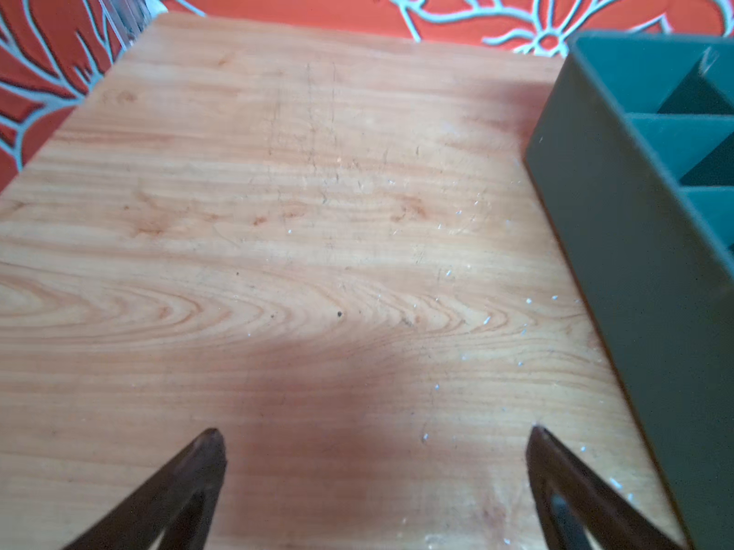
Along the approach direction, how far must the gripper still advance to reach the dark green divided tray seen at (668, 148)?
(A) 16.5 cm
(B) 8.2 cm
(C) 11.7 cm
A

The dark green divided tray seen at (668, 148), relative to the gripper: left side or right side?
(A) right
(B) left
A

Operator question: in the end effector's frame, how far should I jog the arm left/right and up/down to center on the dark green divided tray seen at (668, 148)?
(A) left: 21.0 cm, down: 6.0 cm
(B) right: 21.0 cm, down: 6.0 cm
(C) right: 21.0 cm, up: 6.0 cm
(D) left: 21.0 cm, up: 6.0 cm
C

